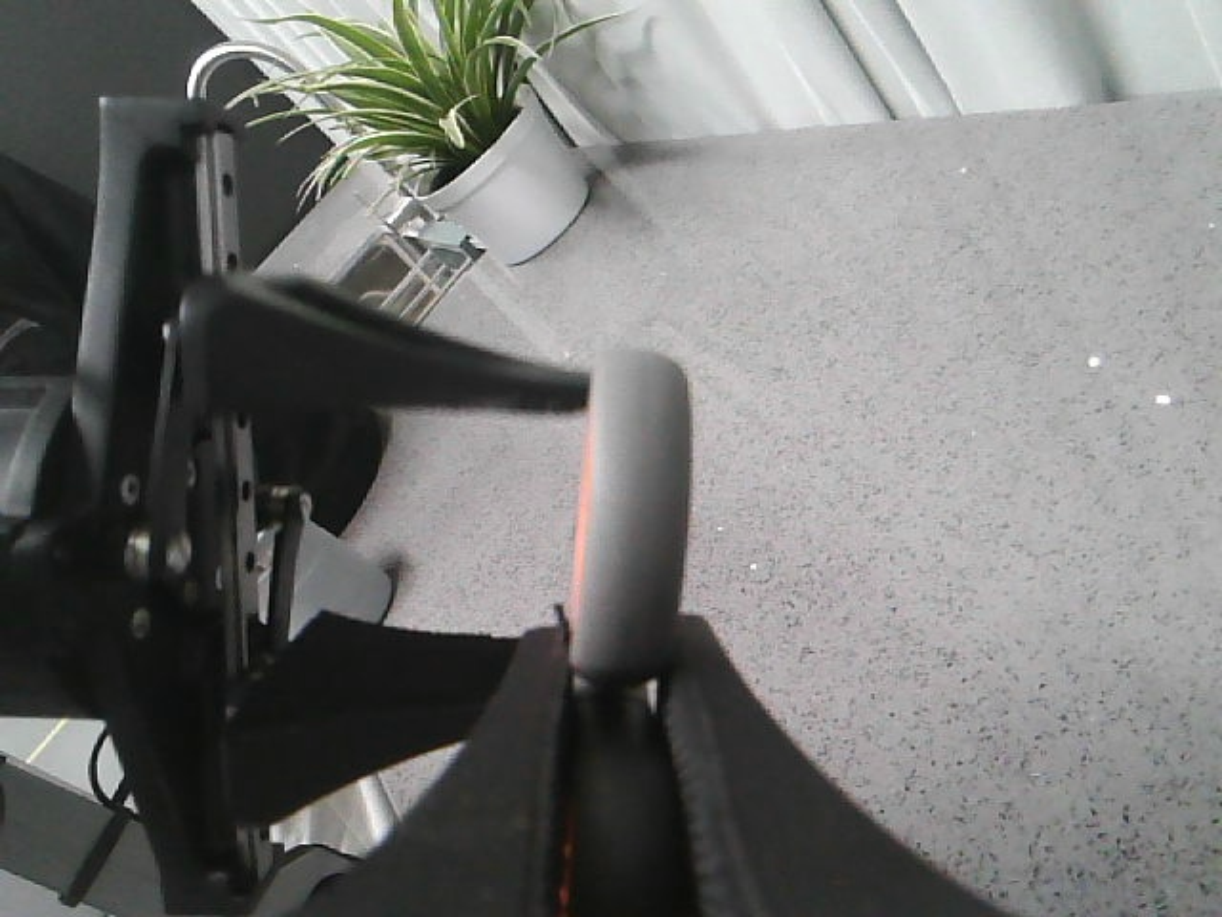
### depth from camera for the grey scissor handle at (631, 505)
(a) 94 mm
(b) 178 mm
(a)

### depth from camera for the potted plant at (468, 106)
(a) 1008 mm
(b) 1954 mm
(a)

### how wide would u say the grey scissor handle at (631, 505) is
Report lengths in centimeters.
1.1 cm.

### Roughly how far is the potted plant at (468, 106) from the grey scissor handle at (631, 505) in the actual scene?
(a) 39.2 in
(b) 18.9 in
(a)

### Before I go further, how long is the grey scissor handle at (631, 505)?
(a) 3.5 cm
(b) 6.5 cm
(a)

